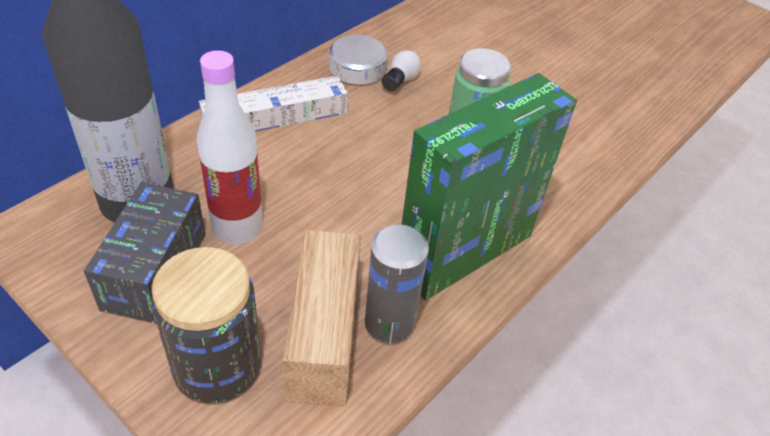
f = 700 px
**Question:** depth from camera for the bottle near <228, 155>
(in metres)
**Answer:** 0.705

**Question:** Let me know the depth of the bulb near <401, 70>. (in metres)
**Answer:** 1.001

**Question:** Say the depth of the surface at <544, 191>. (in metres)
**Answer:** 0.785

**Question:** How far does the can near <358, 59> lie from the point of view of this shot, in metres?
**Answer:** 1.006

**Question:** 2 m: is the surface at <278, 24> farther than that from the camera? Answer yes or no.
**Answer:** No.

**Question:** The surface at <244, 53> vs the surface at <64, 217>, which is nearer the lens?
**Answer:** surface at <64, 217>

